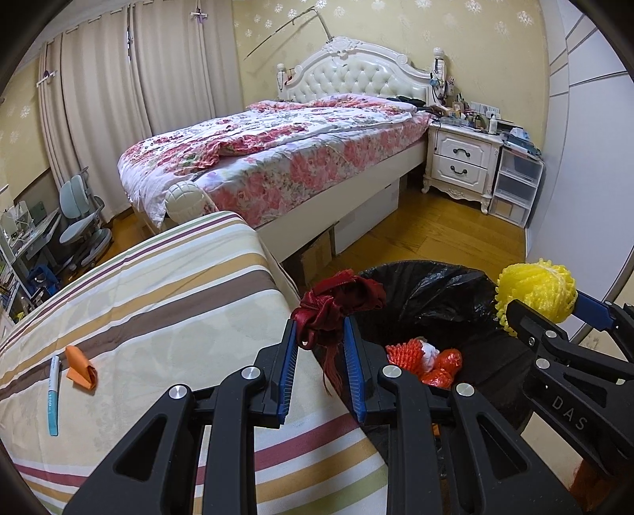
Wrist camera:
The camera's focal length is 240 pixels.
far object the white nightstand seen at (x=462, y=159) vs the floral bed seen at (x=277, y=151) = white nightstand
more remote of the black-lined trash bin seen at (x=436, y=293) and pixel (x=173, y=209) = pixel (x=173, y=209)
pixel (x=333, y=109) camera range (millimeters) = 1319
real distance the floral bed seen at (x=277, y=151) to the black-lined trash bin seen at (x=436, y=293) (millimeters) = 586
Distance (pixel (x=196, y=286), the white nightstand seen at (x=462, y=159)) (millimeters) = 1693
foreground pick, pixel (x=190, y=394) vs pixel (x=317, y=342) = pixel (x=190, y=394)
